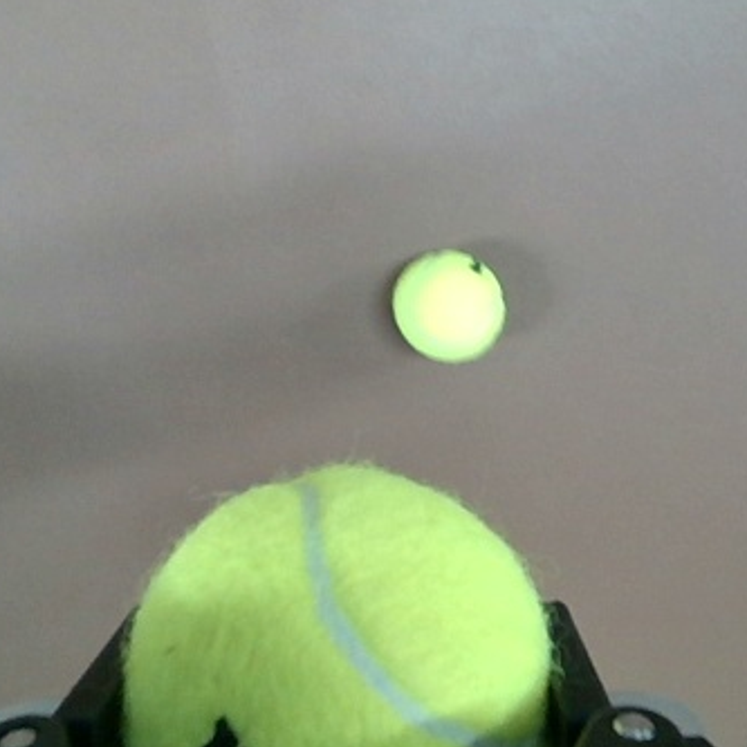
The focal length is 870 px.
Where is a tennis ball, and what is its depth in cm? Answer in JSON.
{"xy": [339, 653], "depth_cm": 10.7}
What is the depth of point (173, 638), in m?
0.11
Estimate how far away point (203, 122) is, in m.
0.54
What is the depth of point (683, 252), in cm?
56.3
